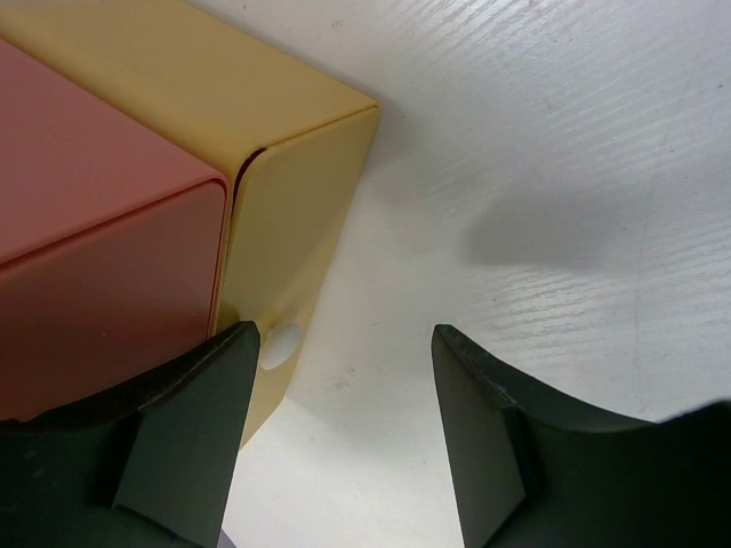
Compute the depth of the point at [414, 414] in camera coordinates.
21.9 cm
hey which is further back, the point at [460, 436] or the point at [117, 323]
the point at [460, 436]
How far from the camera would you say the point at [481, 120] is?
13.7 cm
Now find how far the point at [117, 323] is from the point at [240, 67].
8.3 cm
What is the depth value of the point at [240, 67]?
12.9 cm
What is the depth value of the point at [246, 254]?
12.0 cm
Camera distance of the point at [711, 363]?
13.8 cm
